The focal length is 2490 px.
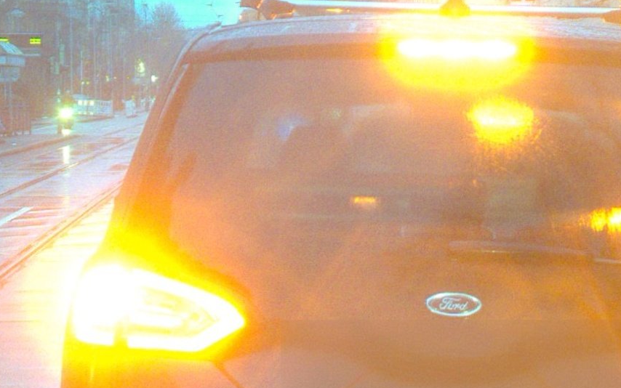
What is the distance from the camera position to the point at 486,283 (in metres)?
5.20

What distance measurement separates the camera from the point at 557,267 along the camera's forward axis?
17.0ft

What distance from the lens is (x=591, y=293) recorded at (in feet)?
16.7

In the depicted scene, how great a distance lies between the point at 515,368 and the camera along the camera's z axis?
5173 mm

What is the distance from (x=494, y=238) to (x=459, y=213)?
10 cm

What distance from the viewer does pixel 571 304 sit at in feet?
16.9

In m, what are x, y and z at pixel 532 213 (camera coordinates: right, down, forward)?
(0.46, 0.04, 5.16)

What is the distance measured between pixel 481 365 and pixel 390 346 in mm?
191

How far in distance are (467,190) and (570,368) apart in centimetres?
43

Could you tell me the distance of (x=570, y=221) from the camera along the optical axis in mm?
5160

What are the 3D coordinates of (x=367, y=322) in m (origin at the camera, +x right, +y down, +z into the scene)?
(0.12, 0.27, 5.22)

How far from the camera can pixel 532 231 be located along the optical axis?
5275 mm

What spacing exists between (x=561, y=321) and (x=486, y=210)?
0.93 feet

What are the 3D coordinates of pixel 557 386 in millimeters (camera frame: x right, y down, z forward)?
(511, 395, 5149)

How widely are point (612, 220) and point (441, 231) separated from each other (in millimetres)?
359

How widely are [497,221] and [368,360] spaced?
1.29ft

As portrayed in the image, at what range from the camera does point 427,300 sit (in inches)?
205

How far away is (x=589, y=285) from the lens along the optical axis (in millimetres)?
5120
